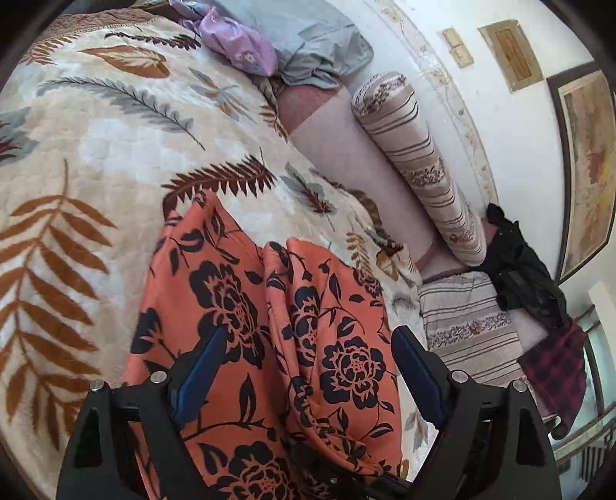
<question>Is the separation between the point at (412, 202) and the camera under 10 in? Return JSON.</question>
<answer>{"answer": false}</answer>
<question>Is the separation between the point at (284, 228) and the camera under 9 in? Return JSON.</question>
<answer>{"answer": false}</answer>
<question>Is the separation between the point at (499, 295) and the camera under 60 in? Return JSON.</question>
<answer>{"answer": true}</answer>
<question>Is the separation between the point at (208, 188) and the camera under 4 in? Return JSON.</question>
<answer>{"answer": false}</answer>
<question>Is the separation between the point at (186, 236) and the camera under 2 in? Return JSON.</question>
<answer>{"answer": false}</answer>
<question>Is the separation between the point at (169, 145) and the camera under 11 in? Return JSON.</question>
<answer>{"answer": true}</answer>
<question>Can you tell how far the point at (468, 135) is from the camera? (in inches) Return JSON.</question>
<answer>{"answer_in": 27.0}</answer>
